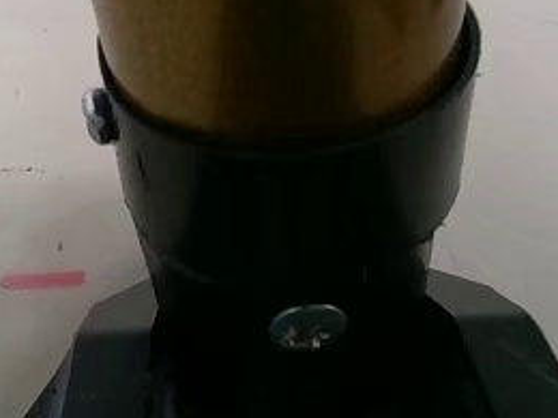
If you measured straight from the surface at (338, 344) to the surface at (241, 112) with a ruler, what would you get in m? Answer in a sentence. They're about 0.026 m apart.
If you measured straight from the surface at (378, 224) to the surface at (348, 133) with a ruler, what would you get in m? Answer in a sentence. They're about 0.009 m apart.
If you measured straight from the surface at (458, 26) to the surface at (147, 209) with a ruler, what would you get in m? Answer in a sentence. They're about 0.029 m apart.
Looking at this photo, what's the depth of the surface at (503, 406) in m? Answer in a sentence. It's about 0.068 m away.
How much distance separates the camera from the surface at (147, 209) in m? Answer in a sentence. That's 0.070 m.
